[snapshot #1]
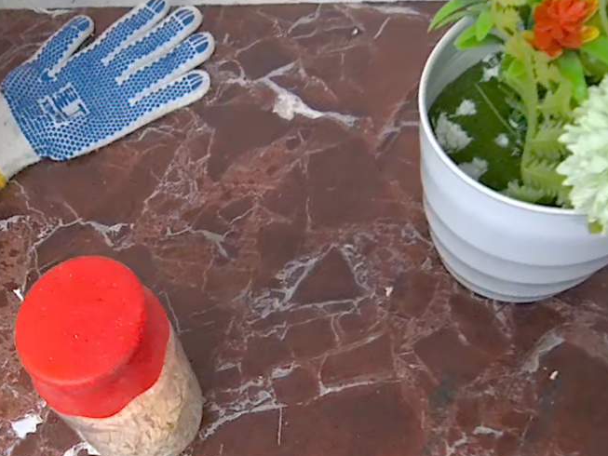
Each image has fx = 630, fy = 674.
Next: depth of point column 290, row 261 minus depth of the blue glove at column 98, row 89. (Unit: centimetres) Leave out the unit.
-9.4
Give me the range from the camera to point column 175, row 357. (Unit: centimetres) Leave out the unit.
30.9
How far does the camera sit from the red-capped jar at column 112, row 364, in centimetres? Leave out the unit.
26.2
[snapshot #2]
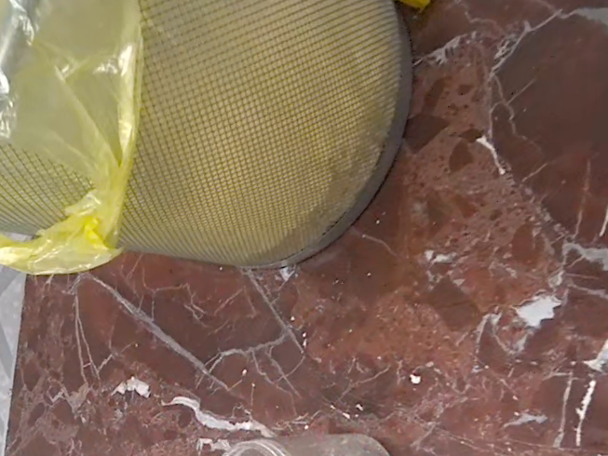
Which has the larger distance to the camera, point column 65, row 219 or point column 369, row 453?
point column 369, row 453
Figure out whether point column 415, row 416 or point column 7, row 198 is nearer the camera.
point column 7, row 198
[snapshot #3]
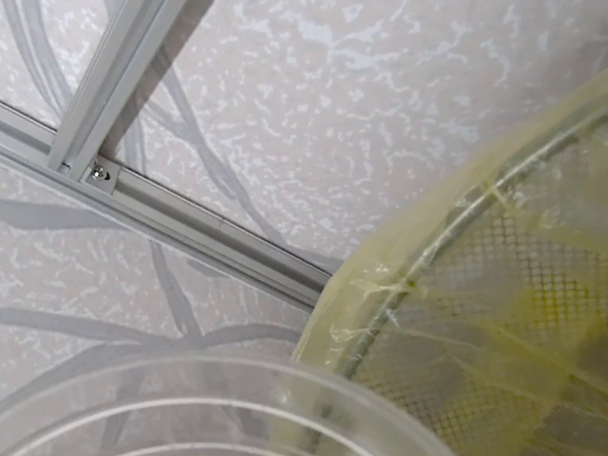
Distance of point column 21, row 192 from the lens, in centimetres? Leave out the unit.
51.4
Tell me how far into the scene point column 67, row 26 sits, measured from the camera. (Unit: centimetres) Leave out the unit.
42.8
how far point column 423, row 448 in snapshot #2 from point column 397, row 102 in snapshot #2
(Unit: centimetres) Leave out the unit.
20.1
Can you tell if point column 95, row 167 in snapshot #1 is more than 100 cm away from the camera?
no
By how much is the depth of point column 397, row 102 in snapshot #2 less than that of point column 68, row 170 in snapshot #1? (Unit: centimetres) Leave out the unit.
6.6
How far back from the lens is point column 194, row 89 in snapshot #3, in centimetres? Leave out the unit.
46.2
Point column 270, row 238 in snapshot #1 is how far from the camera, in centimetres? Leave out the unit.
44.6
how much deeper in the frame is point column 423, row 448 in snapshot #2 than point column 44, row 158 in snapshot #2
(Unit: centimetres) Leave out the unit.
16.1
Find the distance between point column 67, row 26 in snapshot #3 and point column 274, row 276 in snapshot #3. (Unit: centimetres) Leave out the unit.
27.9
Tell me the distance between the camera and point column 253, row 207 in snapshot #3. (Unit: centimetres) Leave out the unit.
56.6
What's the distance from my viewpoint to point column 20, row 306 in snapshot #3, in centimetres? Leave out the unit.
48.4
